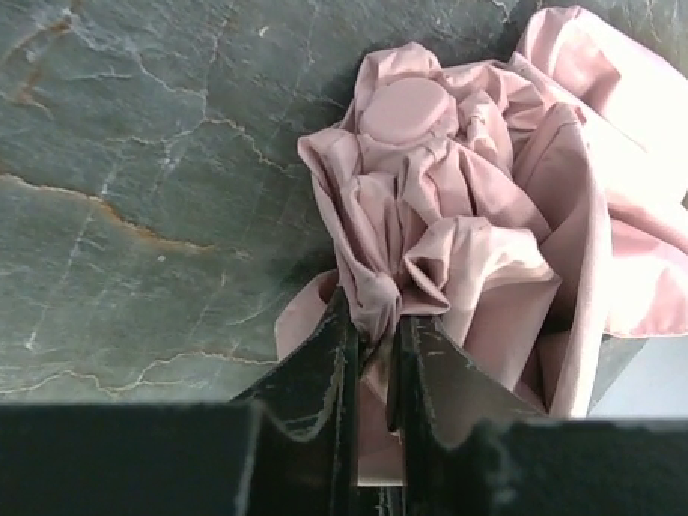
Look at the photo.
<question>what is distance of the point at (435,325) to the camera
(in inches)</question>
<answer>4.6 in</answer>
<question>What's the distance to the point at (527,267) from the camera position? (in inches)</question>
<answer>5.1 in</answer>
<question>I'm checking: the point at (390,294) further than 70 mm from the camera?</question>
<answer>Yes</answer>
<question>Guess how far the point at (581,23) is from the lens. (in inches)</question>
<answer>6.8 in</answer>
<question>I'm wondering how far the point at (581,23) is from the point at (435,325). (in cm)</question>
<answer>11.6 cm</answer>
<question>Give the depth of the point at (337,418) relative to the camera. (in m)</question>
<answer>0.079 m</answer>
